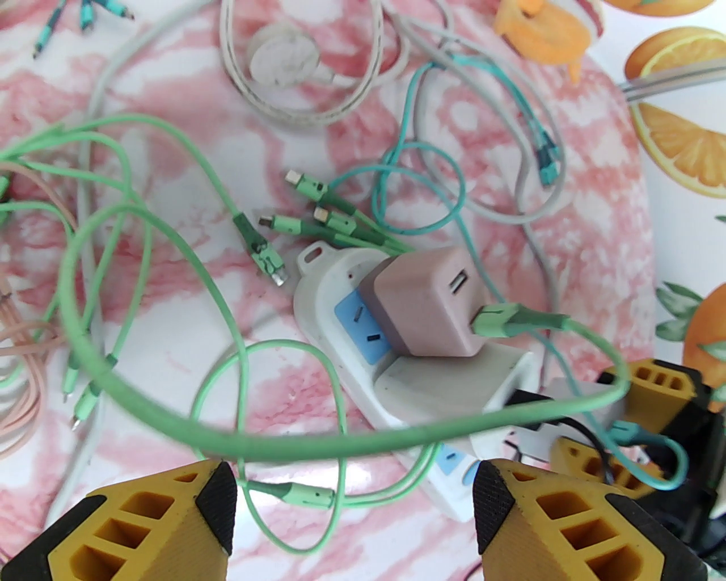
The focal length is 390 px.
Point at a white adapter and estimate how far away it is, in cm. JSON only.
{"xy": [535, 442], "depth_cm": 17.5}
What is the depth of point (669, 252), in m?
0.50
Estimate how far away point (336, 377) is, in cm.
19.4
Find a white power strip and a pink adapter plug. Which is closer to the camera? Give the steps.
White power strip: pixel (331, 313), depth ≈ 16.5 cm
Pink adapter plug: pixel (424, 297), depth ≈ 13.6 cm
Depths: 13.6 < 16.5
Answer: pink adapter plug
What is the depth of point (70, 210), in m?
0.13
